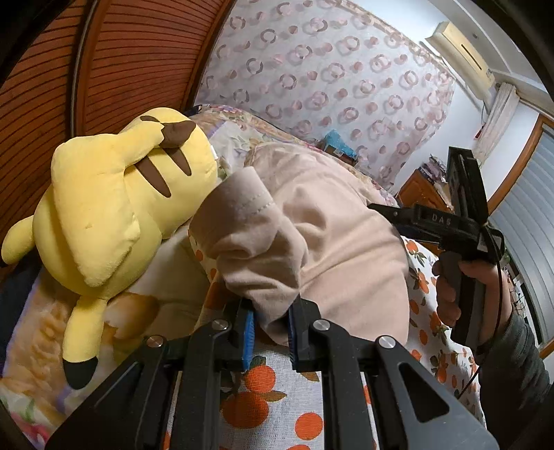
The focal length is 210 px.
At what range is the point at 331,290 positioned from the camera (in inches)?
5.10

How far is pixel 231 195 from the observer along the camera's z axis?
0.09m

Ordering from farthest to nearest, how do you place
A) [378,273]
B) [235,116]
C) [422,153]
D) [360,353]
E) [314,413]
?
[422,153] > [235,116] > [378,273] > [314,413] > [360,353]

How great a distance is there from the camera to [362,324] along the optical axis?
12.4cm

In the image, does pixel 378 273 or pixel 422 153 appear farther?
pixel 422 153

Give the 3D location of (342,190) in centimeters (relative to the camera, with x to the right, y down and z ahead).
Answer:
(6.6, -3.9, 18.9)

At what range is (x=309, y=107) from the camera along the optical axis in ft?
5.22

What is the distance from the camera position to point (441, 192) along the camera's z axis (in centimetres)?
145.1

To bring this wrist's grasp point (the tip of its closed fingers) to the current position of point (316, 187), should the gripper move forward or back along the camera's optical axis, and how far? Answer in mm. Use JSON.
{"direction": "forward", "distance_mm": 40}

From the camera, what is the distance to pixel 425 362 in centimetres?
15.7

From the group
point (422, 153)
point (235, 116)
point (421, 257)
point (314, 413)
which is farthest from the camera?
point (422, 153)

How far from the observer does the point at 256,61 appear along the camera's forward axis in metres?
1.35

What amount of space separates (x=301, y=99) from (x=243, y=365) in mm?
1917

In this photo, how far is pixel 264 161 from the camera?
20.6cm

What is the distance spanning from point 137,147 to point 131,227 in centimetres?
11.4

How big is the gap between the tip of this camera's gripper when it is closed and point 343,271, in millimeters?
51

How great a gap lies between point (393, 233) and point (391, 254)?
30 mm

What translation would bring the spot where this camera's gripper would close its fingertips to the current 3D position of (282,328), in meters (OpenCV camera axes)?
(0.006, 0.014, -0.028)

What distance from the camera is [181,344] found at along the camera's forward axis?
71 millimetres

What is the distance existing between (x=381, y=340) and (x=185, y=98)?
112.0cm

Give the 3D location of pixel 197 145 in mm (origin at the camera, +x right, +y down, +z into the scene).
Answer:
(-138, -162, 360)

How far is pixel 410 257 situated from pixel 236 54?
1.92 meters

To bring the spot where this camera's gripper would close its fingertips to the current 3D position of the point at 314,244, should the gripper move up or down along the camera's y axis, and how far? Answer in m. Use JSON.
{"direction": "up", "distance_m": 0.027}

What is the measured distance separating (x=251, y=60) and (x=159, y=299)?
186.4 cm

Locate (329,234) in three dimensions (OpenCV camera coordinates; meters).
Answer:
(0.039, 0.001, 0.143)

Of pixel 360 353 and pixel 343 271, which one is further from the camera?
pixel 343 271

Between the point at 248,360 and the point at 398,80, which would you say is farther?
the point at 398,80
